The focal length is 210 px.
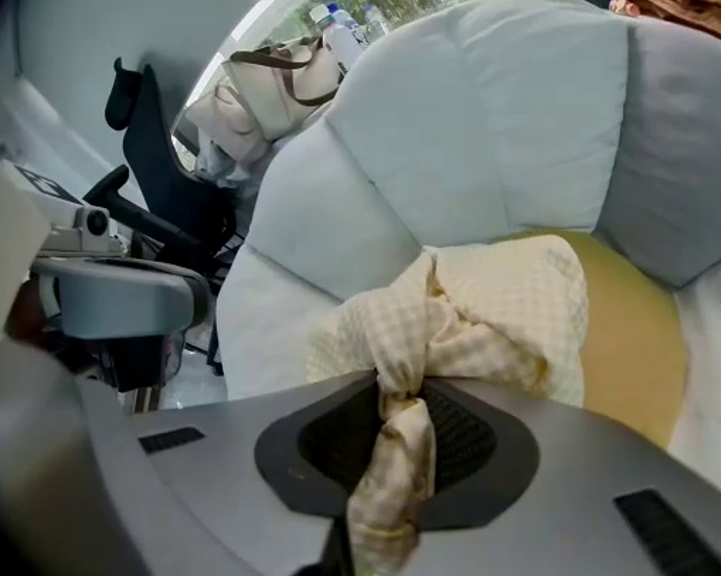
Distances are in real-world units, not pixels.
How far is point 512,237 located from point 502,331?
9.44 inches

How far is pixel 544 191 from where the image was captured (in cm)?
19.0

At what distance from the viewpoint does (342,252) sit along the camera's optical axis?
31.1cm

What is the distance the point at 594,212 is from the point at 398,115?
11.86 inches

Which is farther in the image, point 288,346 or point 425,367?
point 288,346

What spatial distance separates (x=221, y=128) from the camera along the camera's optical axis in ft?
1.44

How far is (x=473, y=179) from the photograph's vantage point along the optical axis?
0.24m

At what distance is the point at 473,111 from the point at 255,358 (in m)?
0.44

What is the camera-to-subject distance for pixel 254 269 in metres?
0.35

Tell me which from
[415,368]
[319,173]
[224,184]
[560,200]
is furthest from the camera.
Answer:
[224,184]

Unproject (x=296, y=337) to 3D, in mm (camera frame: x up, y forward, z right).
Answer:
(-68, 290, -87)

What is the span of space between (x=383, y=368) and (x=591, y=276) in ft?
0.86

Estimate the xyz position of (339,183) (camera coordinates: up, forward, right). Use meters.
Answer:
(0.158, 0.302, -0.036)

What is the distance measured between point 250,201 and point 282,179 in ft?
1.96

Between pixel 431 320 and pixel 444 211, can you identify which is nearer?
pixel 431 320

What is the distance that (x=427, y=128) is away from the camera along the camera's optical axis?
229 mm

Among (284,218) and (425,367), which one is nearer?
(425,367)

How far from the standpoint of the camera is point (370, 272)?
1.023 feet

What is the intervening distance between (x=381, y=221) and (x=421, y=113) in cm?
16.5

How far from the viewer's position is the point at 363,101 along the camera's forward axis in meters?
0.25

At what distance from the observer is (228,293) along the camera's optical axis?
0.36m

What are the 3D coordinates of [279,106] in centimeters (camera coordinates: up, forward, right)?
(45.6, 43.3, -22.9)

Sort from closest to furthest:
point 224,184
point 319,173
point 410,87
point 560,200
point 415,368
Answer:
point 415,368 → point 560,200 → point 410,87 → point 319,173 → point 224,184
